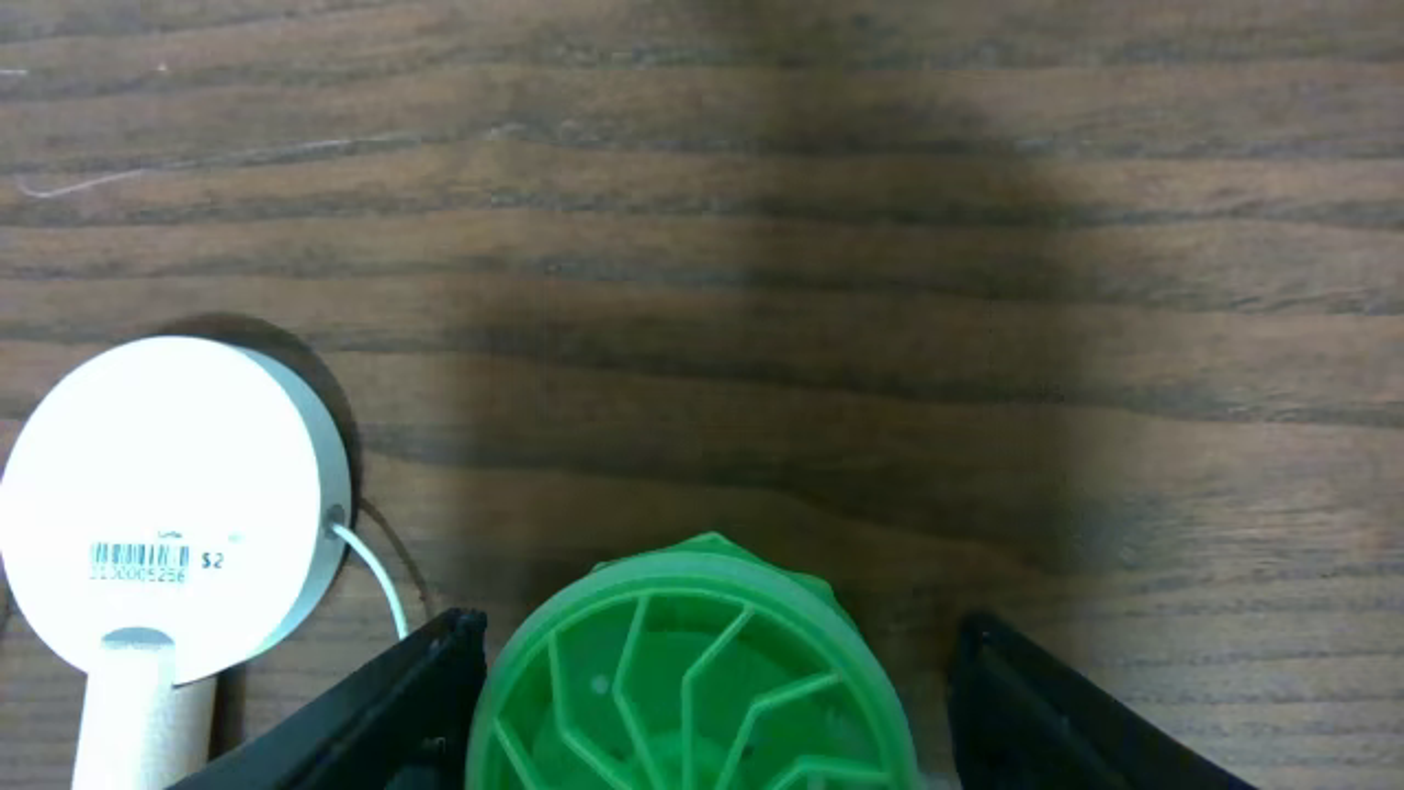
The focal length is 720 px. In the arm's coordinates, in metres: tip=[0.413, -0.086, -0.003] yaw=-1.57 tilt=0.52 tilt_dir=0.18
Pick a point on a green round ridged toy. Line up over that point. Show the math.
Green round ridged toy: pixel (689, 679)
Where the gripper would land: (700, 649)
Offset right in the picture ~ 0.001 m
Offset up in the picture ~ 0.002 m
Picture right, in the arm's axes = (cos(yaw), sin(yaw)) = (cos(-1.57), sin(-1.57)) = (0.001, -1.000)
Picture up, in the arm's axes = (-sin(yaw), cos(yaw)) = (1.000, 0.001)
Move = offset right * picture right + offset up * picture up = 0.001 * (0.001, -1.000) + 0.002 * (1.000, 0.001) = (0.002, -0.001) m
Target = tip + move = (0.413, -0.086) + (0.002, -0.001) = (0.415, -0.087) m
Length of the move = sqrt(0.002**2 + (-0.001)**2) = 0.002 m
Lined up before moving (within 0.02 m)? 0.002 < 0.02, so yes
